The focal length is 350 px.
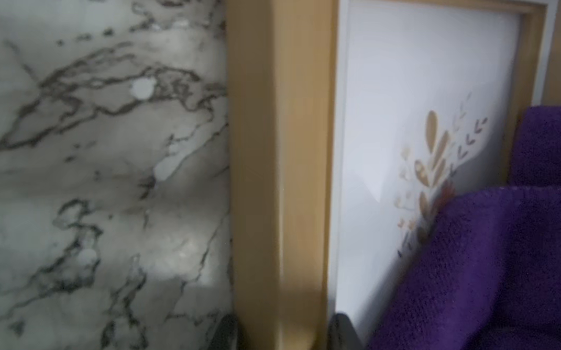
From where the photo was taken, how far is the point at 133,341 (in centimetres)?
8.2

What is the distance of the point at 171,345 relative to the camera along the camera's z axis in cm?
8.8

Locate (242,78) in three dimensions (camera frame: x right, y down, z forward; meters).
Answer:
(-0.007, -0.017, 0.064)

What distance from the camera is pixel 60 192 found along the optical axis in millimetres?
63

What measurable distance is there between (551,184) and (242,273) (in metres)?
0.12

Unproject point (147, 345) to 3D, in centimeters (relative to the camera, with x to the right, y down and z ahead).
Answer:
(-3.0, 3.6, 8.5)

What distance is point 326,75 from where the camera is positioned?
6.5 cm

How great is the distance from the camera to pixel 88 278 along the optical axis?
2.82 inches

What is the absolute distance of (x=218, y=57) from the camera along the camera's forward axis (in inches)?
2.82

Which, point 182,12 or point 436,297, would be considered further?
point 436,297

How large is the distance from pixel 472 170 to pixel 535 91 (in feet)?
0.12

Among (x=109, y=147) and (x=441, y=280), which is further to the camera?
(x=441, y=280)

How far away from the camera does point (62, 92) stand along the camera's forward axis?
0.06m

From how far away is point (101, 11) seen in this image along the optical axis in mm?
58

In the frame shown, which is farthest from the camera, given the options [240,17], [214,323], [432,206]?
[432,206]

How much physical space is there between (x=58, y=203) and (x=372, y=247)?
7.7 cm

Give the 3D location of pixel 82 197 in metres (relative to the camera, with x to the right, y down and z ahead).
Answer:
(-0.037, 0.004, 0.066)

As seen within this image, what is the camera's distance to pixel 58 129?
0.06m

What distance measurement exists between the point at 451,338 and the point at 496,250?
0.03 m

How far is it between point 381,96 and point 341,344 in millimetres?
53

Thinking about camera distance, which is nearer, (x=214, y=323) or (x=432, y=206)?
(x=214, y=323)

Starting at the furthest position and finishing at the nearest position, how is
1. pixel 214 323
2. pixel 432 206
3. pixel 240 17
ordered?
pixel 432 206 → pixel 214 323 → pixel 240 17
